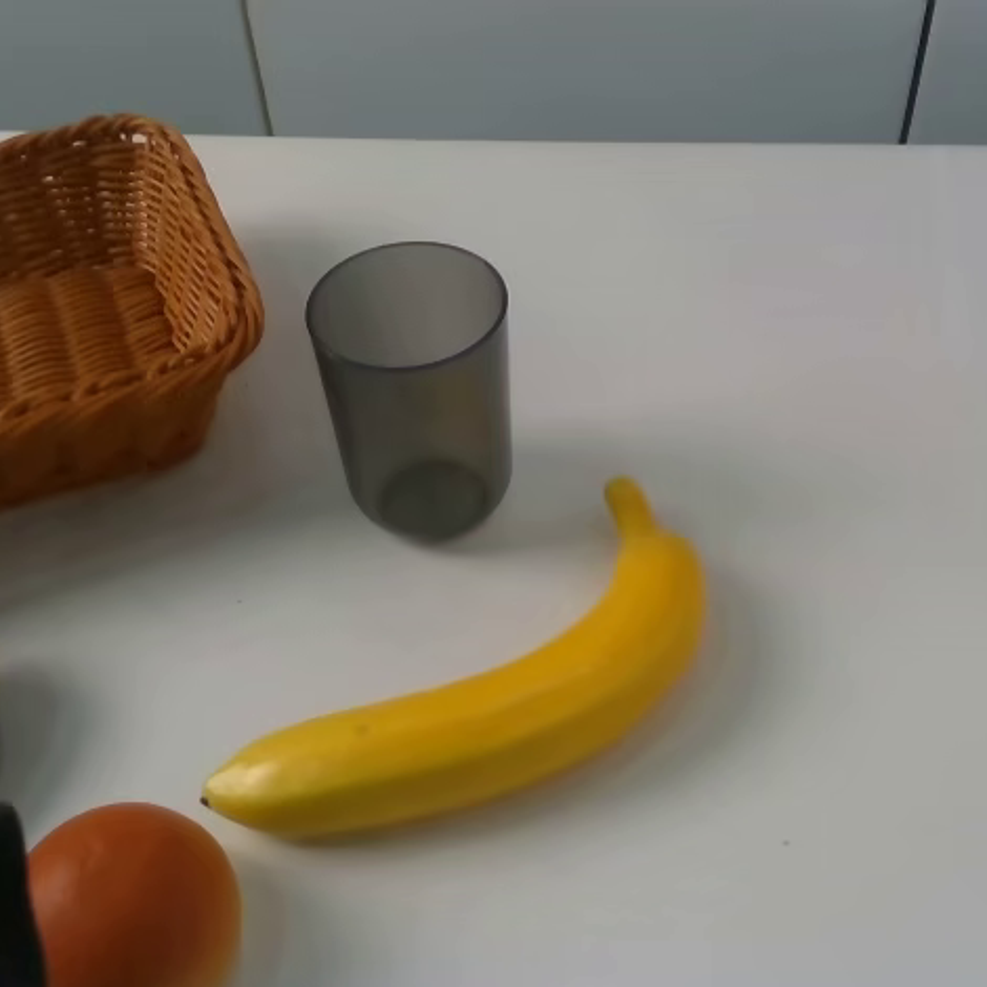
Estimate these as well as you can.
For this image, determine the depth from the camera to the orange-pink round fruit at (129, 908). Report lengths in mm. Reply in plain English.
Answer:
In this image, the depth of the orange-pink round fruit at (129, 908) is roughly 344 mm.
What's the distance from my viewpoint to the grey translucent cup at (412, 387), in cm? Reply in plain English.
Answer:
The distance between the lens and the grey translucent cup at (412, 387) is 41.5 cm.
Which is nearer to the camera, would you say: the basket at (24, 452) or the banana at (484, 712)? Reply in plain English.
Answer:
Comparing the basket at (24, 452) with the banana at (484, 712), the nearer to the camera is the banana.
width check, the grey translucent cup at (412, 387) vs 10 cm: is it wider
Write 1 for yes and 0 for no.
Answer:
0
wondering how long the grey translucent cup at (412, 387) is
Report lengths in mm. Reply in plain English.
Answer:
The actual length of the grey translucent cup at (412, 387) is close to 111 mm.
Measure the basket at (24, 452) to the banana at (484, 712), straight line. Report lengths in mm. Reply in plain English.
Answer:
The straight-line distance between the basket at (24, 452) and the banana at (484, 712) is 202 mm.
